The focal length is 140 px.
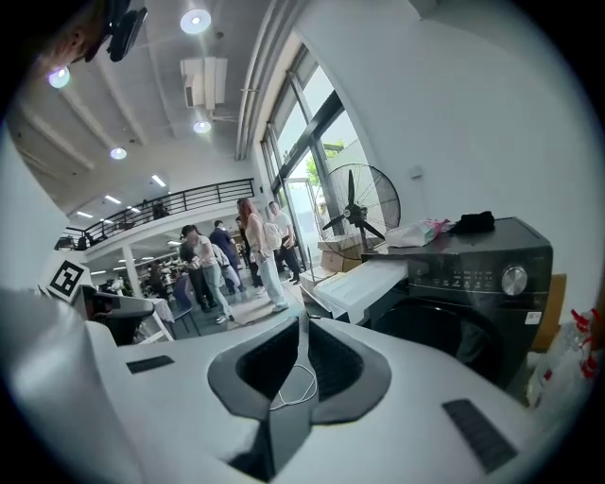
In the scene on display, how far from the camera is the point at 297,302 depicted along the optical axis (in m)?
2.061

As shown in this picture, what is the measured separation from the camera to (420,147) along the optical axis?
28.67 inches

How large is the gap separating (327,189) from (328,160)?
515mm

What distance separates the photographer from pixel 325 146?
2.104 meters

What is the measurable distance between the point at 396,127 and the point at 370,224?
0.837m

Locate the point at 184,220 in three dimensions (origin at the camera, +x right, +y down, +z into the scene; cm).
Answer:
(-423.9, -87.3, 425.1)

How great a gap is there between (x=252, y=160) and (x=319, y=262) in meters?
4.846

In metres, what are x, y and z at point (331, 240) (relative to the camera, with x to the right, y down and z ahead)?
(0.365, -0.053, 1.765)

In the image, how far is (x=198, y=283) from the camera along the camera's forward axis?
2.492 meters

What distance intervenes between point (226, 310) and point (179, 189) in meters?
5.100

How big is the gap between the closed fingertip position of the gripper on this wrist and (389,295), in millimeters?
482

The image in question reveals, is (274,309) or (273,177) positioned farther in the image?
(273,177)

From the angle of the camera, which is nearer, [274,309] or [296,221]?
[274,309]

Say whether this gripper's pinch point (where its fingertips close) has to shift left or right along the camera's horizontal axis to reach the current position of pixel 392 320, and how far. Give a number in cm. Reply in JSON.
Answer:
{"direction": "right", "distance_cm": 31.2}

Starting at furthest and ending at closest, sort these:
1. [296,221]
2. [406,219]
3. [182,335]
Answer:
[296,221] > [182,335] > [406,219]

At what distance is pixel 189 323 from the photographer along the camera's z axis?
1.854 m

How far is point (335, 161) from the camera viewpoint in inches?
78.84

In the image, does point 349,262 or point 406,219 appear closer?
point 406,219

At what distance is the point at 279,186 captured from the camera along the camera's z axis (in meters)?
4.317

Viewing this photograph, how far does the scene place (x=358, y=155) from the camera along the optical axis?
5.244ft

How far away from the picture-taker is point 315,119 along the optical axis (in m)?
1.896

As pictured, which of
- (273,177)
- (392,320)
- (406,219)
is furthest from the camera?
(273,177)

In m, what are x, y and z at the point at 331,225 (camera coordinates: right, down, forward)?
(0.272, -0.182, 1.311)

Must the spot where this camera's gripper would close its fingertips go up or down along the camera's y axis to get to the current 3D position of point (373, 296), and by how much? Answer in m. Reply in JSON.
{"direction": "down", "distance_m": 0.077}

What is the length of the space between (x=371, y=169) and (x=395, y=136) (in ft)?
1.283

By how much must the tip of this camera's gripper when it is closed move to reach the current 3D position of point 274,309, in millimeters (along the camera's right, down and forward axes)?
(-406, 914, 1893)

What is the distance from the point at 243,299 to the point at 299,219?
243.6 centimetres
